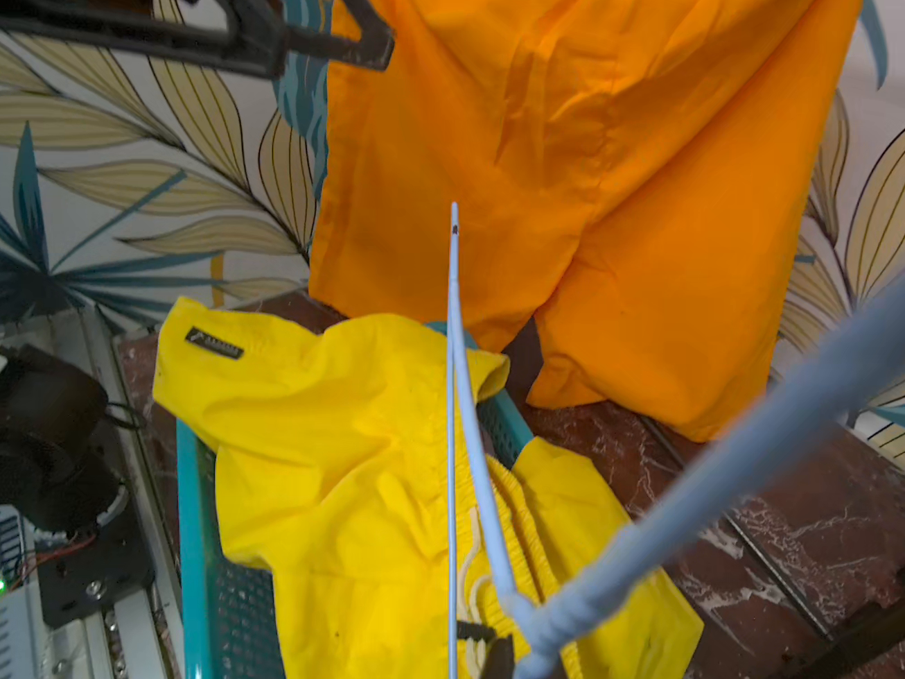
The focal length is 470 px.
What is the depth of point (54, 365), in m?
0.345
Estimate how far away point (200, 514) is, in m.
0.327
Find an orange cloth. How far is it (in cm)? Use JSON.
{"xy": [611, 121], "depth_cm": 38.5}
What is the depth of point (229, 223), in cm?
64.9
